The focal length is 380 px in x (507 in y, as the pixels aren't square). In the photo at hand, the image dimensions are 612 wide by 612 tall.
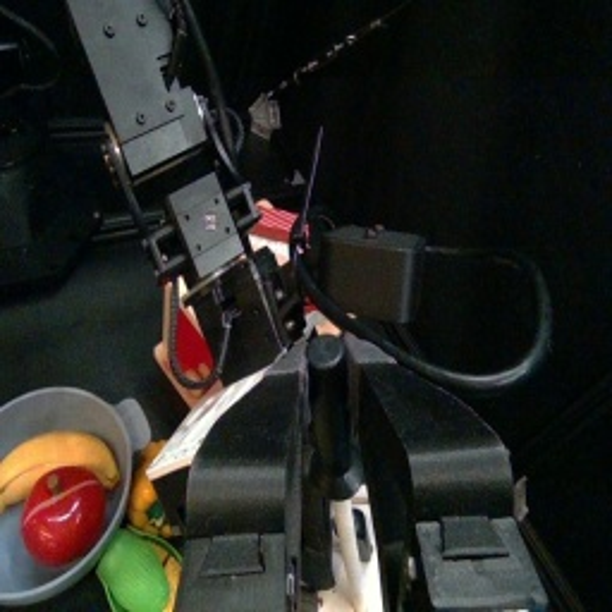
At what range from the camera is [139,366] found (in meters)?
0.388

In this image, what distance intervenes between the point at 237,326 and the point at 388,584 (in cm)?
14.8

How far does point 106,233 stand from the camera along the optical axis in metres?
0.450

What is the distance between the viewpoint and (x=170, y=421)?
1.209 feet

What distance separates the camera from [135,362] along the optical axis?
0.389 meters

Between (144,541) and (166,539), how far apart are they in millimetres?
28

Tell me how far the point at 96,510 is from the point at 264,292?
7.28 inches

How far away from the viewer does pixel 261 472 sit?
73 millimetres

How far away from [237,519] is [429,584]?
0.117ft

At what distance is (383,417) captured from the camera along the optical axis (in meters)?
0.088

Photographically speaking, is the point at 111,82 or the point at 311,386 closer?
the point at 311,386

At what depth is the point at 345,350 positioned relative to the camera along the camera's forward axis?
0.406 feet

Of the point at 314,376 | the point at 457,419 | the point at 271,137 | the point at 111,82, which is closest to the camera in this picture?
the point at 457,419

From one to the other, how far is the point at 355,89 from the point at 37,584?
0.506 meters

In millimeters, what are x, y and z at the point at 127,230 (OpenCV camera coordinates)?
(-220, -77, 461)

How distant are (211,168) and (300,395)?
155 millimetres

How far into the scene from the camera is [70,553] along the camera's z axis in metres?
0.264

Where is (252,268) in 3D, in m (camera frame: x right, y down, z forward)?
(-0.031, -0.020, 0.218)

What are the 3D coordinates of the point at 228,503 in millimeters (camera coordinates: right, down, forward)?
(-15, 27, 71)

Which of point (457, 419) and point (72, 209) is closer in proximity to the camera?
point (457, 419)

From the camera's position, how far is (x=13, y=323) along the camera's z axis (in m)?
0.368

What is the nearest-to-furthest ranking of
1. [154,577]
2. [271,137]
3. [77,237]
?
[154,577], [77,237], [271,137]

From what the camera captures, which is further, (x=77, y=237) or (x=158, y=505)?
(x=77, y=237)
